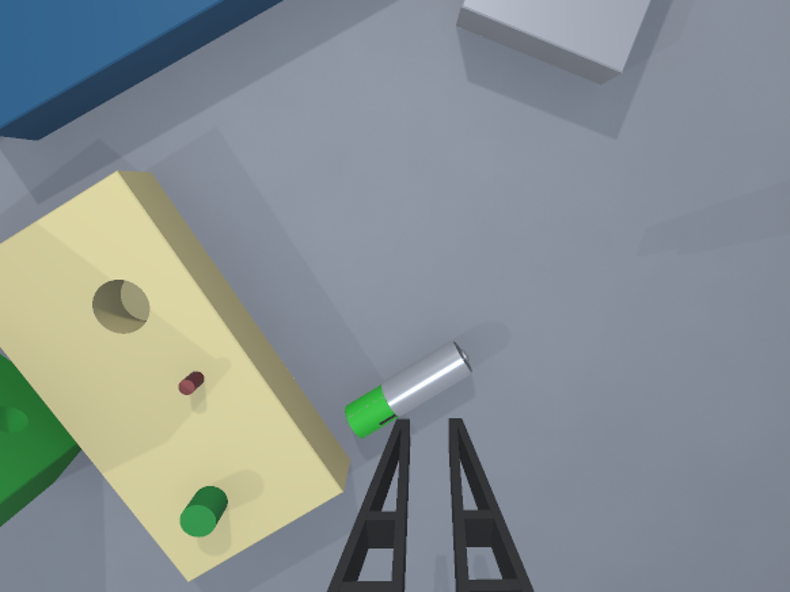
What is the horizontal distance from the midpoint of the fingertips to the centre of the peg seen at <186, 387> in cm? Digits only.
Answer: 8.0
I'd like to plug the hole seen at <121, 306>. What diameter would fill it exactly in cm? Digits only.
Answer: 1.9
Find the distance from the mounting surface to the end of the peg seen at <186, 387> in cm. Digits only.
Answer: 0.8
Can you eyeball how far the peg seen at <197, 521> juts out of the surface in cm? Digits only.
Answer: 1.1
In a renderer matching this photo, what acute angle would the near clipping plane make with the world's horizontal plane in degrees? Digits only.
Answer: 13
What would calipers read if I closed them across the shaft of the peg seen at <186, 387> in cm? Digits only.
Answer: 0.5
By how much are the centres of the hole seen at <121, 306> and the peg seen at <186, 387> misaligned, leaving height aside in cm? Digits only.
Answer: 3.5
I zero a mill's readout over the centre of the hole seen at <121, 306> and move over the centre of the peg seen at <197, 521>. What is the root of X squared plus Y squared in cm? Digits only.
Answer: 7.7
